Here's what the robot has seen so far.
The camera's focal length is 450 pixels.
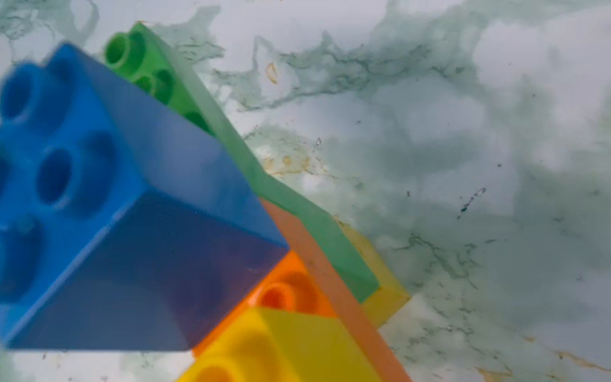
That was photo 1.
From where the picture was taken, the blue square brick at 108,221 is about 57mm away.
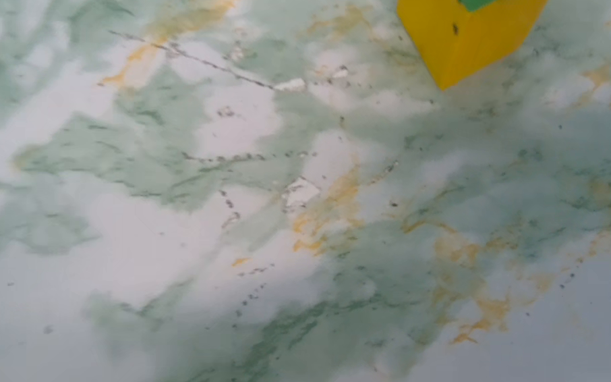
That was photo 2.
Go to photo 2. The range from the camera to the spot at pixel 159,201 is 157mm.
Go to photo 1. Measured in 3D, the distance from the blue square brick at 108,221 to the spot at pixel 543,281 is 147mm.
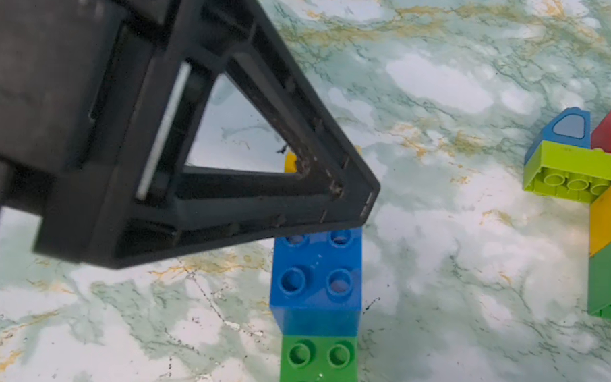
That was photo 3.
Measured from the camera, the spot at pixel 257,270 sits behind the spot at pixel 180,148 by 187mm.
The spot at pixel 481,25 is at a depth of 397mm.
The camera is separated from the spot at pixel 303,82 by 122mm.
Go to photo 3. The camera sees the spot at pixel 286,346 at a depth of 174mm.
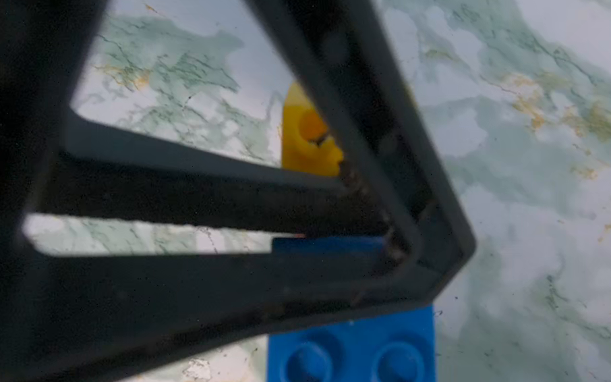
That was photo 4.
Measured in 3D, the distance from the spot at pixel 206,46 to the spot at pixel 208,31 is 9mm.
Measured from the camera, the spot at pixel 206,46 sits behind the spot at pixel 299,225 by 182mm.
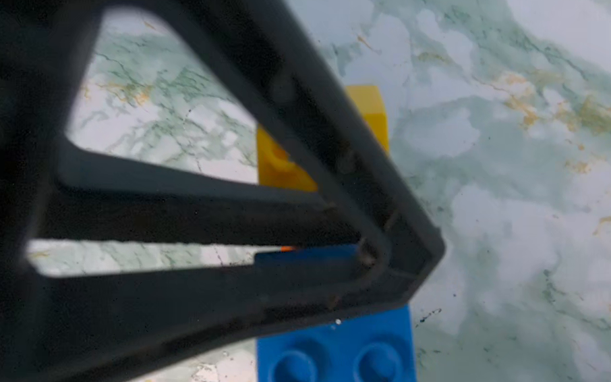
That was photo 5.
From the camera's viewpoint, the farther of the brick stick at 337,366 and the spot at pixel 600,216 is the spot at pixel 600,216.
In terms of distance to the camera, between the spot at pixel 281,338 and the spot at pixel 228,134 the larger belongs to the spot at pixel 228,134.
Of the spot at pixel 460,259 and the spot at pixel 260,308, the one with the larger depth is the spot at pixel 460,259.
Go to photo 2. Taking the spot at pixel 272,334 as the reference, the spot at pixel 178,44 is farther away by 31mm.
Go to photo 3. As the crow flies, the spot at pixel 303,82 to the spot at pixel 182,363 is 206mm.
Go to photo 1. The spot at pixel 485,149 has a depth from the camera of 176mm.
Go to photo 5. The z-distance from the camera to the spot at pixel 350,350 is 83mm.
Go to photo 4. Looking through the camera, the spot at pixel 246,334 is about 61mm away.
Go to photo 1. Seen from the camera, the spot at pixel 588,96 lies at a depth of 166mm.
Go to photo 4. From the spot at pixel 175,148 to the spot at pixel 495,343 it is 182mm.
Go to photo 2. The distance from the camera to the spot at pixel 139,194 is 158mm.
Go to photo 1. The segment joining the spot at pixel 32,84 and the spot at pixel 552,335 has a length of 157mm.
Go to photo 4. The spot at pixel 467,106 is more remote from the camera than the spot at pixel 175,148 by 167mm.
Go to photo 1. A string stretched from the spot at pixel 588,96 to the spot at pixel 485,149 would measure 38mm.
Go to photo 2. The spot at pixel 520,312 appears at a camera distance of 137mm.
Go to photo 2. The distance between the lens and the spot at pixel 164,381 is 140mm.
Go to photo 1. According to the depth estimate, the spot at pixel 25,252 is 60mm from the camera.
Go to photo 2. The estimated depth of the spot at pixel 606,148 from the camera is 150mm.
